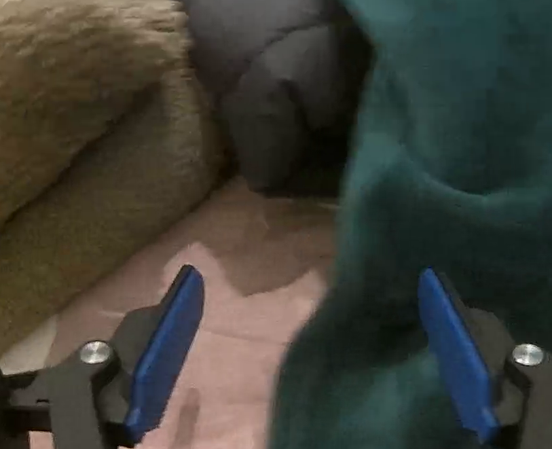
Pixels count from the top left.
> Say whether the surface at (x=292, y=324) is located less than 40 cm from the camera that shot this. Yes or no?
yes
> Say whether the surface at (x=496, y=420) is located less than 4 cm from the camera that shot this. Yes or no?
no
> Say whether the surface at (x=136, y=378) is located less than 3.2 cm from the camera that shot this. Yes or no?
no
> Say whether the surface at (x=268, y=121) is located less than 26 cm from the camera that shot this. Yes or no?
yes
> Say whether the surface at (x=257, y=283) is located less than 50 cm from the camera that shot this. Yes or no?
yes
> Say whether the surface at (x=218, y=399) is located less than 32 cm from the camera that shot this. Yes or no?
yes
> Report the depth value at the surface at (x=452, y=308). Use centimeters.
8.9
